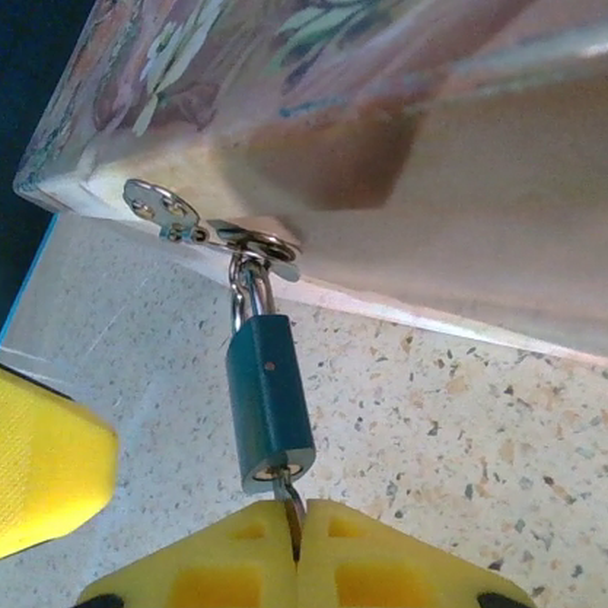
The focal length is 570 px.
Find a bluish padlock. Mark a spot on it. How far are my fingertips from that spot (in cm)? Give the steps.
Where the fingertips would meet: at (297, 532), depth: about 9.3 cm
Bluish padlock: at (266, 387), depth: about 9.1 cm
Ahead = object depth - fingertip depth = 9.1 - 9.3 = -0.2 cm
Right of the fingertips: about -0.5 cm
Down from the fingertips: about -2.4 cm
Straight-line distance = sqrt(ahead^2 + right^2 + down^2) = sqrt((-0.2)^2 + (-0.5)^2 + (-2.4)^2) = 2.5 cm
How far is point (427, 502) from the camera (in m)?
0.127
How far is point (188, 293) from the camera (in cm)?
26.2
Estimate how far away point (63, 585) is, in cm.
25.3
